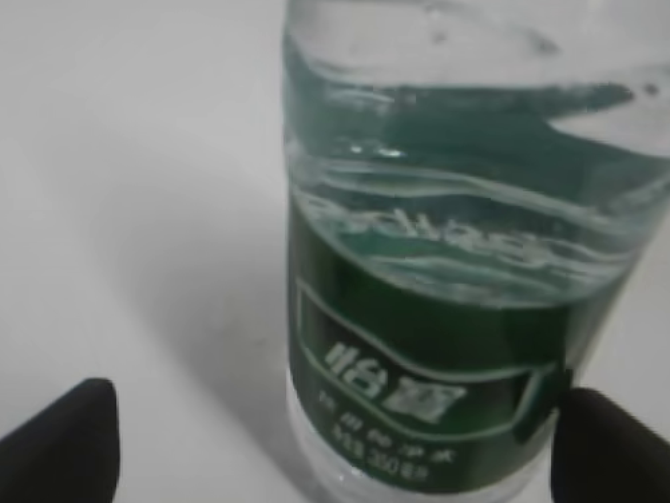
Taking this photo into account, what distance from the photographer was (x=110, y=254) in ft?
0.661

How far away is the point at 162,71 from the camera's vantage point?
28.5 centimetres

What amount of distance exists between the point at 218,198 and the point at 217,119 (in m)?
0.049

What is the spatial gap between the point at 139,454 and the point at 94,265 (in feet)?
0.220

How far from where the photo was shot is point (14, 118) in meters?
0.254

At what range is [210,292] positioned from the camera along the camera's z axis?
0.628ft

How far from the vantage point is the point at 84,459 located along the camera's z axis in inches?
4.05

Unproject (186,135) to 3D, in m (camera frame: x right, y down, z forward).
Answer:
(-0.057, -0.044, 0.250)

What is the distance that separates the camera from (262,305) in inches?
7.42

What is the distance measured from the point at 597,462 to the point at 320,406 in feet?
0.157

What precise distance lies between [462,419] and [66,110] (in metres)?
0.214

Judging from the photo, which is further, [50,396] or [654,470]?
[50,396]

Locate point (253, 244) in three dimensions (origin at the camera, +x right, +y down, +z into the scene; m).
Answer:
(-0.026, -0.002, 0.207)

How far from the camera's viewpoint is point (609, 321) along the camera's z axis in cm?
18.8

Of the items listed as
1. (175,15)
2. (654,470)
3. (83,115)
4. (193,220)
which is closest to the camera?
(654,470)

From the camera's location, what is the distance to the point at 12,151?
23.8 cm

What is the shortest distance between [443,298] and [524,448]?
0.146ft

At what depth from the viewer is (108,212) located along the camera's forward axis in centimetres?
21.6

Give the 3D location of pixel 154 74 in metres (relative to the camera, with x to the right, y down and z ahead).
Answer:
(-0.078, -0.076, 0.282)

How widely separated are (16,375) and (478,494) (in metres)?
0.117

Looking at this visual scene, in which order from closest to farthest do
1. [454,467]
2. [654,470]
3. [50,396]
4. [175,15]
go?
[654,470], [454,467], [50,396], [175,15]

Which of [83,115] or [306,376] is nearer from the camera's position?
[306,376]
